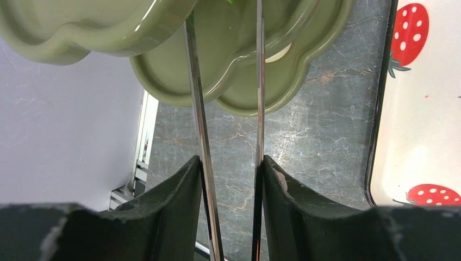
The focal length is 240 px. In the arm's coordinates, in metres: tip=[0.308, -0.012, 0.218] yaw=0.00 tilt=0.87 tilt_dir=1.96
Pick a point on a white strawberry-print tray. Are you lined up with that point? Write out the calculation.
White strawberry-print tray: at (415, 157)
Where the gripper would land if it went straight down: (291, 131)
Gap right in the image ≈ 0.147 m
Gap up in the image ≈ -0.026 m
Image right, in the arm's axes = (cos(yaw), sin(yaw)) = (cos(0.00), sin(0.00)) = (1.000, 0.000)
Image up, in the arm's axes = (-sin(yaw), cos(yaw)) = (0.000, 1.000)
Move = gap right × image right + gap up × image up = 0.147 × (1.000, 0.000) + (-0.026) × (0.000, 1.000) = (0.147, -0.026) m
Goal = tip + move = (0.308, -0.012) + (0.147, -0.026) = (0.455, -0.038) m
Distance to move = √(0.147² + (-0.026)²) = 0.149 m
Lined up (within 0.02 m)? 0.149 ≥ 0.02, so no
